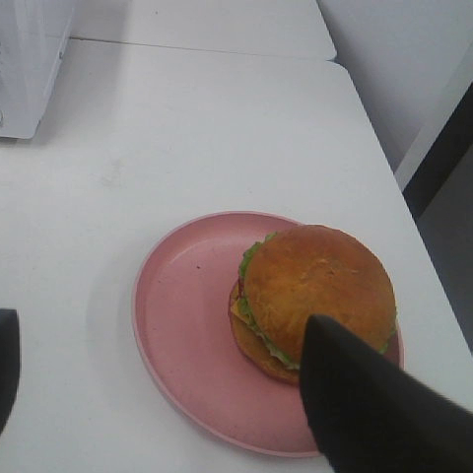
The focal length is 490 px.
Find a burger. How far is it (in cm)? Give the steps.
Position in the image: (314, 294)
Opposite edges: (232, 327), (387, 271)
Span in the image = √((387 − 232)² + (327 − 271)²) = 165 px
Real span ≈ 11.2 cm
Distance = focal length × real span ÷ span in the image = 490 × 11.2 ÷ 165 = 33.3 cm
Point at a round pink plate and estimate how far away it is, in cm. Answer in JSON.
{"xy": [186, 297], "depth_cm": 40.4}
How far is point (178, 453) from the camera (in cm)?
32.7
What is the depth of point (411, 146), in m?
0.613
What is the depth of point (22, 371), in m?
0.359
